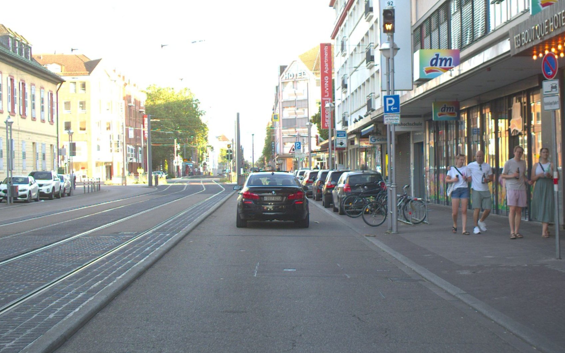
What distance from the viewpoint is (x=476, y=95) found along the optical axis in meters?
33.0

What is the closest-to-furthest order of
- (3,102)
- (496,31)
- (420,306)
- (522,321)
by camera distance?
(522,321), (420,306), (496,31), (3,102)

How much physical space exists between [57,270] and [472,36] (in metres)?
22.4

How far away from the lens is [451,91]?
103ft

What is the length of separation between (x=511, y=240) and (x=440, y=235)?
2.37 m

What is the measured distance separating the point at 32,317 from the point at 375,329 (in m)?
3.37

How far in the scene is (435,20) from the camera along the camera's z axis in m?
43.9

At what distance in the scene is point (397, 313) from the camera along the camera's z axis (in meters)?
12.2

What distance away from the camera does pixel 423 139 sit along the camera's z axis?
48792mm

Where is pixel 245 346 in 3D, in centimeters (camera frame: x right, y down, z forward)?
(-32, 145, 981)

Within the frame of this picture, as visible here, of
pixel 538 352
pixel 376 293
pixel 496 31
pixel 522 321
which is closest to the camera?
pixel 538 352

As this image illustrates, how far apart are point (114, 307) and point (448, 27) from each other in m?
30.5

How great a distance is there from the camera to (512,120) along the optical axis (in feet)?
103

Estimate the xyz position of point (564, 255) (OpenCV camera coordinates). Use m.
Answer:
(4.59, 1.28, 18.63)

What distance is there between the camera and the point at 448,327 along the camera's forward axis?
11.1 metres

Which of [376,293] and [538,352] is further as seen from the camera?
[376,293]

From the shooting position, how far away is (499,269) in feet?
55.6

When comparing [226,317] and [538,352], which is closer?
[538,352]

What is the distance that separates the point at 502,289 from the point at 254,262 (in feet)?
17.8

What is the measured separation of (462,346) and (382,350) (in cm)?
76

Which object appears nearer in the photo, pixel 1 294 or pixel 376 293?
pixel 1 294

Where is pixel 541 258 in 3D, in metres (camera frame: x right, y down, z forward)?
(4.16, 1.31, 18.39)

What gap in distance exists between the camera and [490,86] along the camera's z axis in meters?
29.6
